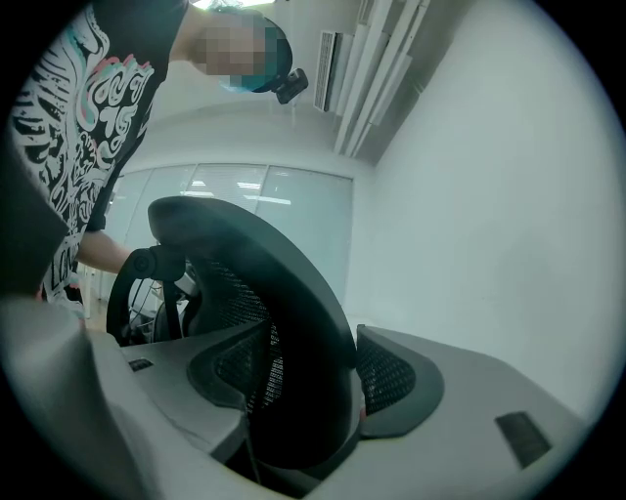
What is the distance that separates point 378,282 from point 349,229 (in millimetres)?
633

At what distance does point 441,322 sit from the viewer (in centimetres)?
54.6

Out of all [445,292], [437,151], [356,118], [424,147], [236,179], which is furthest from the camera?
[236,179]

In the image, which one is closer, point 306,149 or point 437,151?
point 437,151

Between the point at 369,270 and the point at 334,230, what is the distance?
1.863 feet

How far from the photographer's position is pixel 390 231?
1.205 metres

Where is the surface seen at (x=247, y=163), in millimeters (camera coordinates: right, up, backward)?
(-796, 1018, -1570)

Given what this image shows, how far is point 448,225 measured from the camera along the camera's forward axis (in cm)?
61.0

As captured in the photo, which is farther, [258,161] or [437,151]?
[258,161]

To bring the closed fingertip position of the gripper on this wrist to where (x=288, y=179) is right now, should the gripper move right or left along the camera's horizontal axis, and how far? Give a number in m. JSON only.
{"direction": "left", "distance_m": 0.283}

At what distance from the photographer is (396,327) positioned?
89.6cm

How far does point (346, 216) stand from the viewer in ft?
5.197

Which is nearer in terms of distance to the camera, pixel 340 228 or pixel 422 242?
pixel 422 242

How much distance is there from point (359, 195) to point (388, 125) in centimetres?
94.6

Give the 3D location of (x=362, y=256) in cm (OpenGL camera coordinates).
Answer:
(52.5, -10.0, -153.5)

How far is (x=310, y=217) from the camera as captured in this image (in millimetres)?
1551

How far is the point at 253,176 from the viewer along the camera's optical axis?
1561 millimetres

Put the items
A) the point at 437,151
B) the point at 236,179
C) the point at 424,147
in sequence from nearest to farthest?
the point at 437,151 → the point at 424,147 → the point at 236,179

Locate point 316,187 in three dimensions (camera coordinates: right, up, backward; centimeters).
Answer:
(3.4, 68.0, -159.7)

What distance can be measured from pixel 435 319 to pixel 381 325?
0.567 metres

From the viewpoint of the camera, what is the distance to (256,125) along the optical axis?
5.418 feet

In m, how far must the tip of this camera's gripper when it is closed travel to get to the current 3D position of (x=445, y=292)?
0.830

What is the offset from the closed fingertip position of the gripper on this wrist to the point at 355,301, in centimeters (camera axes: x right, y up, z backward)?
(44.9, -51.9, -136.0)

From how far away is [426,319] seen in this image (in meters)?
0.649

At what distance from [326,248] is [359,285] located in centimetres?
52.9

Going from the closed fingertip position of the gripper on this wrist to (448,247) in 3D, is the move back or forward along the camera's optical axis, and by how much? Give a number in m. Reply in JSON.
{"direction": "forward", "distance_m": 0.493}

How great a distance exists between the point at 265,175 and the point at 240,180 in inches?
12.23
